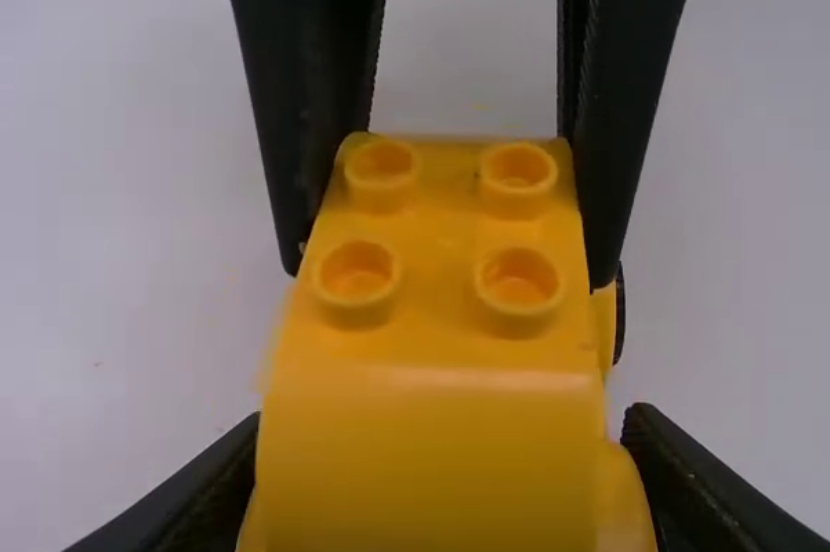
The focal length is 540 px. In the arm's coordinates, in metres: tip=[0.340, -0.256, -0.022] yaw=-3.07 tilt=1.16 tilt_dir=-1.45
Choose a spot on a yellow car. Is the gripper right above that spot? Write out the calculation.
Yellow car: pixel (428, 458)
Where the gripper would land: (449, 439)
Gap right in the image ≈ 0.003 m
Gap up in the image ≈ -0.016 m
Image right, in the arm's axes = (cos(yaw), sin(yaw)) = (cos(-3.07), sin(-3.07)) = (-0.997, -0.072)
Image up, in the arm's axes = (-sin(yaw), cos(yaw)) = (0.072, -0.997)
Move = gap right × image right + gap up × image up = 0.003 × (-0.997, -0.072) + (-0.016) × (0.072, -0.997) = (-0.004, 0.016) m
Target = tip + move = (0.340, -0.256) + (-0.004, 0.016) = (0.336, -0.240) m
Distance to move = √((-0.004)² + 0.016²) = 0.016 m
Lined up (within 0.02 m)? 0.016 < 0.02, so yes
